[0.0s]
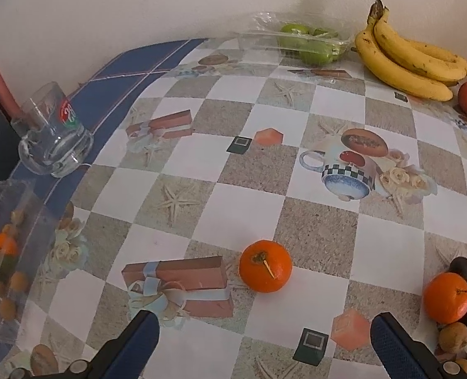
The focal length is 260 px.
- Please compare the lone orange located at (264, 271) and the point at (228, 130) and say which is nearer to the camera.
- the lone orange located at (264, 271)
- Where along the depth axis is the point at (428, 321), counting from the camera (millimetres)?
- ~133 mm
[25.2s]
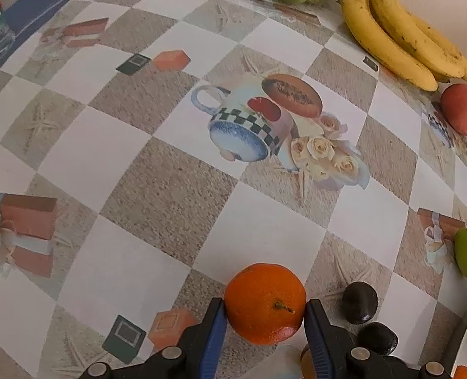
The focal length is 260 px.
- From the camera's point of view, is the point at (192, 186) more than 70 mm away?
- yes
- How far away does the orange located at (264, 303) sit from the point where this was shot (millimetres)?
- ~98 mm
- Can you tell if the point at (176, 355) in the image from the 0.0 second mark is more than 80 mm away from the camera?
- yes
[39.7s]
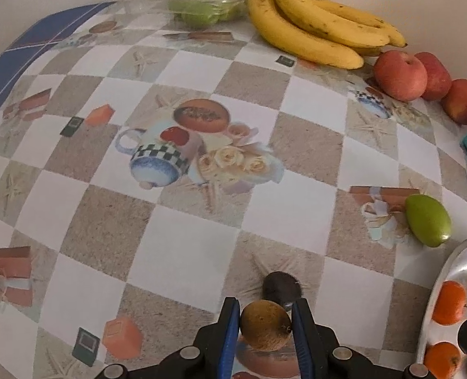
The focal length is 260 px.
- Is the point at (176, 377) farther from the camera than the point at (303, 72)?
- no
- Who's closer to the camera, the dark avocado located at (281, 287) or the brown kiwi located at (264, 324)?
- the brown kiwi
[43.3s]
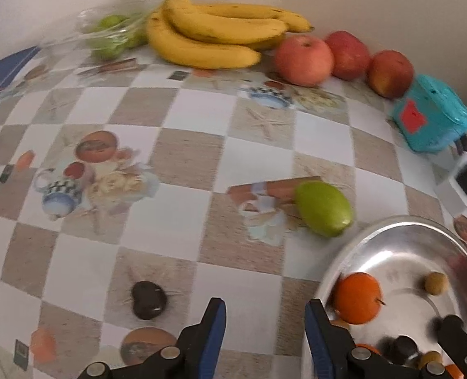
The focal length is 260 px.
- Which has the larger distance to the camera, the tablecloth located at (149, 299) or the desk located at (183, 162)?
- the desk
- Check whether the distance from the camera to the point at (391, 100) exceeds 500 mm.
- no
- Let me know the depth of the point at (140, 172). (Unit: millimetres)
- ~220 mm
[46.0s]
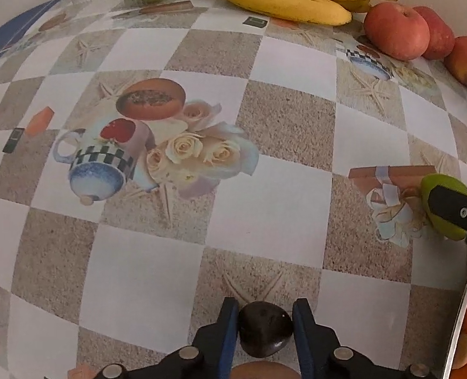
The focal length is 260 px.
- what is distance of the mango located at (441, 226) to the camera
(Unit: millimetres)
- ~127 mm
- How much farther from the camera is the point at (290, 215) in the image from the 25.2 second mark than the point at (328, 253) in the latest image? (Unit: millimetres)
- 25 mm
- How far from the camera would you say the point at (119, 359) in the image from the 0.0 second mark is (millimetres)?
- ~66 mm
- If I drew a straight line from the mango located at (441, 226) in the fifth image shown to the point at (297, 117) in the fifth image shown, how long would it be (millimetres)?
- ~123 mm
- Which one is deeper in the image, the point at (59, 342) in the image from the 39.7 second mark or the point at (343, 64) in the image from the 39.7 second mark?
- the point at (343, 64) in the image from the 39.7 second mark
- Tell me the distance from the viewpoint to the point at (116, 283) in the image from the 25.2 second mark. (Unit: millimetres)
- ~127 mm
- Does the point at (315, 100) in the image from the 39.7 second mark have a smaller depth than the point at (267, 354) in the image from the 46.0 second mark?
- no
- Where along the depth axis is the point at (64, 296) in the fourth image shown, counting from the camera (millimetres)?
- ~161 mm
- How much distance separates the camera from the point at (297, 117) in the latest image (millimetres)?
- ~165 mm
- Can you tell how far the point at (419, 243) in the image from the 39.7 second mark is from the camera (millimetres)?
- ~184 mm
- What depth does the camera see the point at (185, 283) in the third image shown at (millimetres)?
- ~160 mm
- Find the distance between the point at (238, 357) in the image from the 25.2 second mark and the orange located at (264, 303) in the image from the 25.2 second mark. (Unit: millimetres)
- ~54 mm
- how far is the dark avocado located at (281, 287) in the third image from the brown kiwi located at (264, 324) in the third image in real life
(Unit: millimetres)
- ~43 mm
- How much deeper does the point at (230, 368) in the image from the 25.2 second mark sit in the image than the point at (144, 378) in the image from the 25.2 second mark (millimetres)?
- ~61 mm
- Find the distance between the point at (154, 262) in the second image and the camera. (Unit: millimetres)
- ~135 mm
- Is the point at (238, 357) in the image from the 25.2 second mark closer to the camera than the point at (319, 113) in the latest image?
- yes
